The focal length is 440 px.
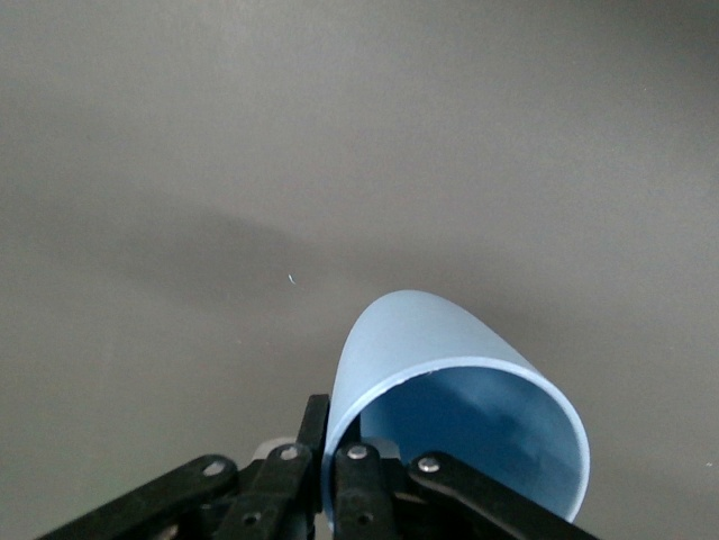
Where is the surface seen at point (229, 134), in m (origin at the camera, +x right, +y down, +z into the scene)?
(-0.102, -0.107, 0.331)

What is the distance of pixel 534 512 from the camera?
0.093m

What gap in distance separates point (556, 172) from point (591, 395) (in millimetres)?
203

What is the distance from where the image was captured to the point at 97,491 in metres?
0.441

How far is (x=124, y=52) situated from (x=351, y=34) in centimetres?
16.7

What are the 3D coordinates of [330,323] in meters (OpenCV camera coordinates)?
(-0.028, 0.042, 0.376)

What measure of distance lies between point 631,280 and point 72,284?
0.472 metres

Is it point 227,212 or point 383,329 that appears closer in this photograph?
point 383,329

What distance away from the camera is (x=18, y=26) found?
31.3 centimetres

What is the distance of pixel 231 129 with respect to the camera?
330 millimetres

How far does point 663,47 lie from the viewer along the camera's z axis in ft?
0.994

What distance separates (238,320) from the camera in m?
0.377

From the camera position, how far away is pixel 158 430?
1.362 feet

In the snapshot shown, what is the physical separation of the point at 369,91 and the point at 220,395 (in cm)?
29.2

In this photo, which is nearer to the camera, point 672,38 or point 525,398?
point 525,398

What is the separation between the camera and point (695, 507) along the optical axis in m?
0.423

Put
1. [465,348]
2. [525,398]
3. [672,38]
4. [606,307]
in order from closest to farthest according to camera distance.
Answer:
[465,348] → [525,398] → [672,38] → [606,307]

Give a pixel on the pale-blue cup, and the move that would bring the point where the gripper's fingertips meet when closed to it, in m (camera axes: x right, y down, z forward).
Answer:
(449,415), offset (0.050, 0.002, 0.034)
